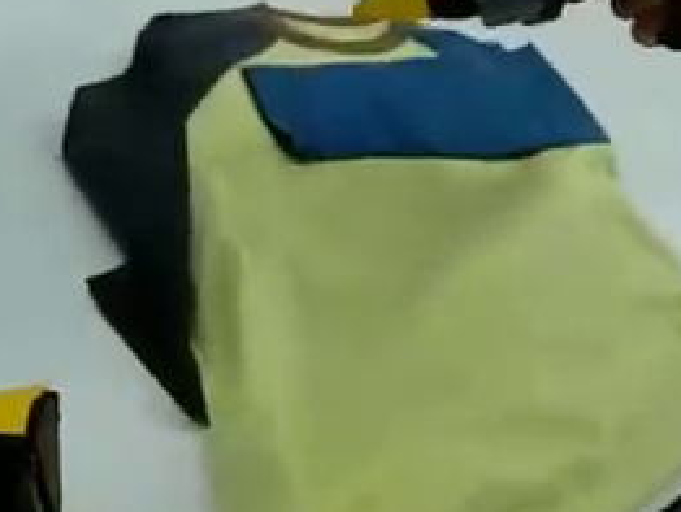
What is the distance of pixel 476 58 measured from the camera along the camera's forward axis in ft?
1.455

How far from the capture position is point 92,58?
329mm

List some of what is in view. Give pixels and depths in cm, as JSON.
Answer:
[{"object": "dark sleeve", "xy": [133, 175], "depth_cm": 25.3}, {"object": "blue sleeve", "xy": [427, 100], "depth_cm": 38.5}, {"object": "garment", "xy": [401, 281], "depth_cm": 28.3}]

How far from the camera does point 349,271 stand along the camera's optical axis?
0.277 metres

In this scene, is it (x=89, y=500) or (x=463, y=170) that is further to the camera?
(x=463, y=170)

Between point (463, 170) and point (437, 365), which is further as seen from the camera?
point (463, 170)

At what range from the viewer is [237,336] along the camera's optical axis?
0.728 ft

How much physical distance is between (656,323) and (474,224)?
0.451 ft

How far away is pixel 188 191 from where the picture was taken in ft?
0.836

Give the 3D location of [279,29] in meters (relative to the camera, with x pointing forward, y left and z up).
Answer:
(0.393, 0.048, 0.170)

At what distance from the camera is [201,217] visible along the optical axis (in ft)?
0.848

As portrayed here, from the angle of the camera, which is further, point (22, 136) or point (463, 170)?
point (463, 170)

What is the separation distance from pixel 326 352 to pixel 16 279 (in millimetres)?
148

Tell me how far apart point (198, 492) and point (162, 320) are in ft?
0.252

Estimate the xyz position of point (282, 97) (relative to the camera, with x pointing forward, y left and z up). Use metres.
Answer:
(0.345, 0.039, 0.102)

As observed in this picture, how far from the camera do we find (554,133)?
402mm

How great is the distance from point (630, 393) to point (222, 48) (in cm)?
33.9

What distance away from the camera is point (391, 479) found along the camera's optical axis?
0.216 meters
